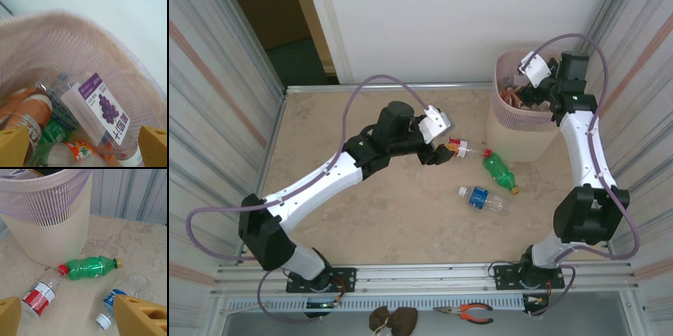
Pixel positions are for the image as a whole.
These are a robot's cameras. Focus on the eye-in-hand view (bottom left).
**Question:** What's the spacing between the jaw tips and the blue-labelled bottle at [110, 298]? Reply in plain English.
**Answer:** I'd put it at 10.1 in.

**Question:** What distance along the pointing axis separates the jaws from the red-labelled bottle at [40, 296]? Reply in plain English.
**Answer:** Around 7.2 in forward.

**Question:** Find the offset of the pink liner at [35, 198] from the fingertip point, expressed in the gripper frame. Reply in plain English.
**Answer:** Roughly 2.1 in to the left, 2.0 in up and 7.4 in forward.

